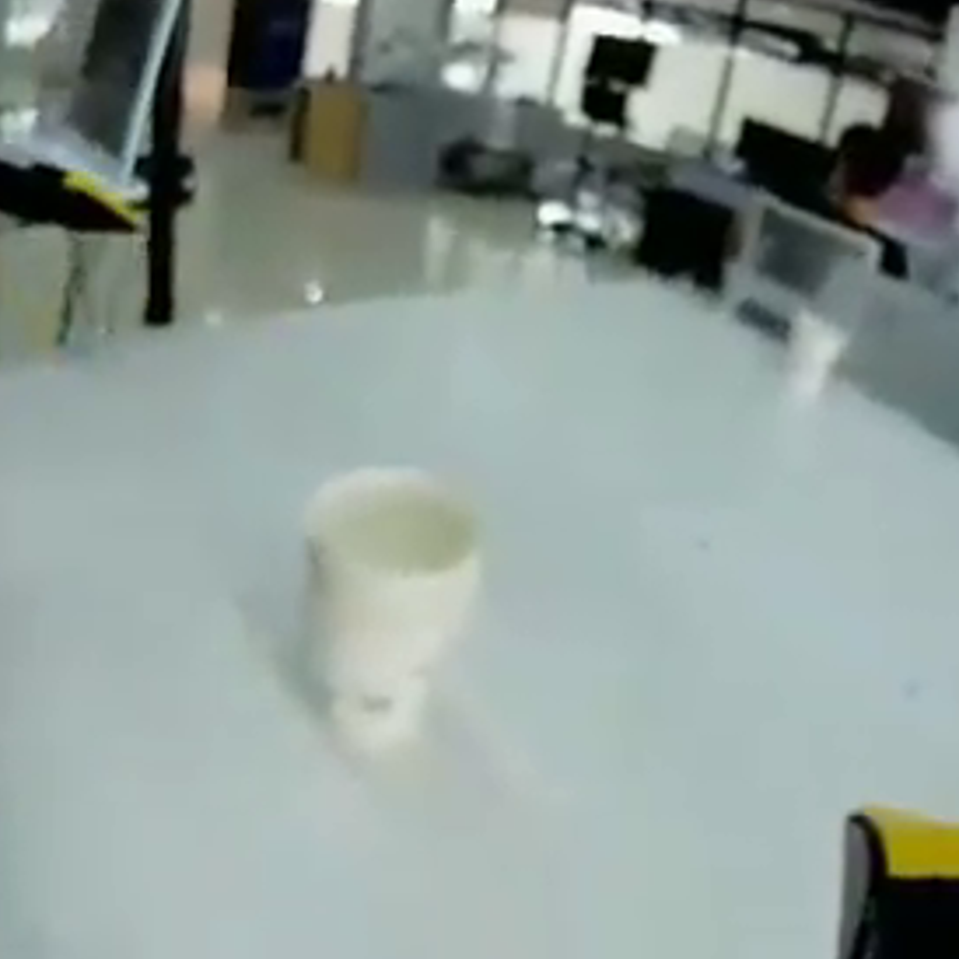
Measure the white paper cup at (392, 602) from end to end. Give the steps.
Real size ~ 13.5 cm
Endpoints: (392, 470), (392, 747)
Size in pixels = 747 - 470 = 277 px
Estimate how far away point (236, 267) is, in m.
3.48
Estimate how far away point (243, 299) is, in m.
3.12
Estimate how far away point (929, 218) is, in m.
2.18
